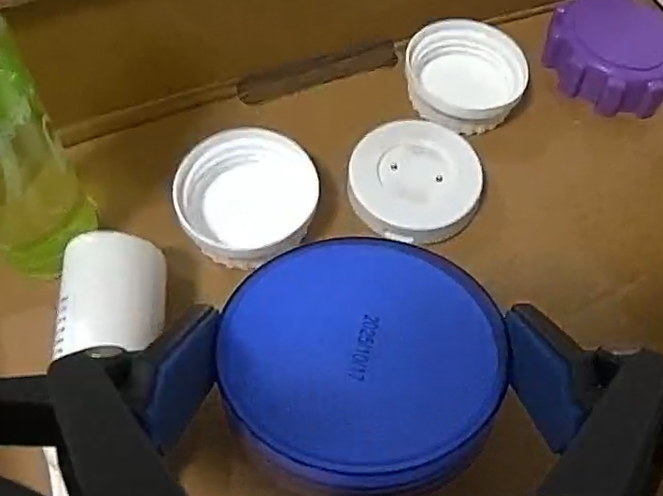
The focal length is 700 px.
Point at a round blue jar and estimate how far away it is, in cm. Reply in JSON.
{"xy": [359, 355], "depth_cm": 13.5}
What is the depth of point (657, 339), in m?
0.19
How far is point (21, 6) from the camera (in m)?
0.18
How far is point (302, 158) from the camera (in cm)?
20.0
